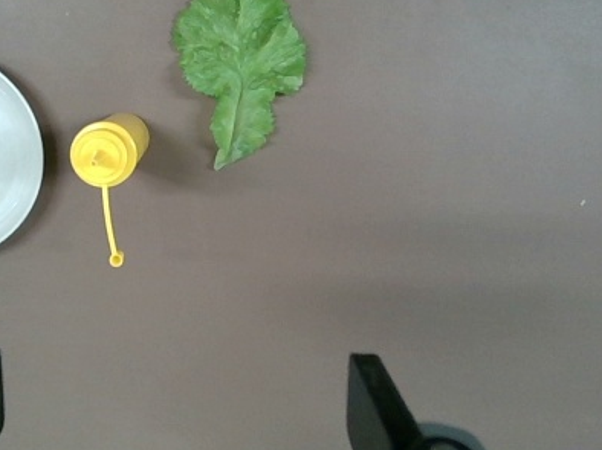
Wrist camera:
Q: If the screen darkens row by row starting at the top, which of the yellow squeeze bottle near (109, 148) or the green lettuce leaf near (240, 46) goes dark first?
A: the green lettuce leaf
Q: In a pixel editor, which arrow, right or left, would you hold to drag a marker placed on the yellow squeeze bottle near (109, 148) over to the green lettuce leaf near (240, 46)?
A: right
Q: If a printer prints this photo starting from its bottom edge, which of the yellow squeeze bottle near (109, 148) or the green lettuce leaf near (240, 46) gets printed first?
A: the yellow squeeze bottle
